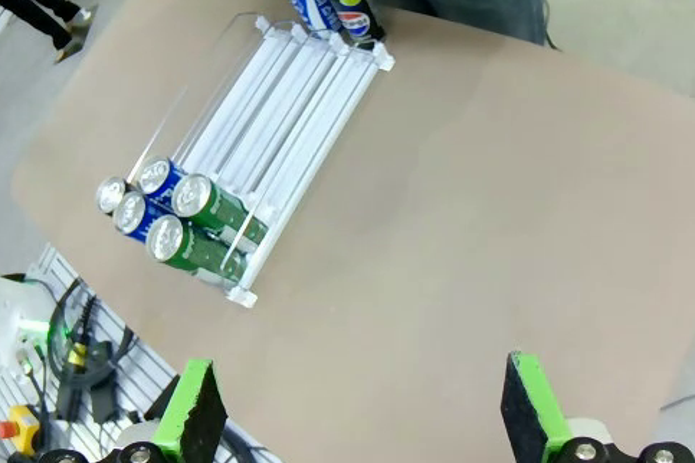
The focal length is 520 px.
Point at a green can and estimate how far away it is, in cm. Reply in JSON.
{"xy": [176, 243], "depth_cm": 52.7}
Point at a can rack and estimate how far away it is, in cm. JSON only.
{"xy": [268, 125], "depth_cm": 72.1}
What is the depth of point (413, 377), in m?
0.535
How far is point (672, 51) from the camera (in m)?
1.499
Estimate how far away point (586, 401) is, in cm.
46.8
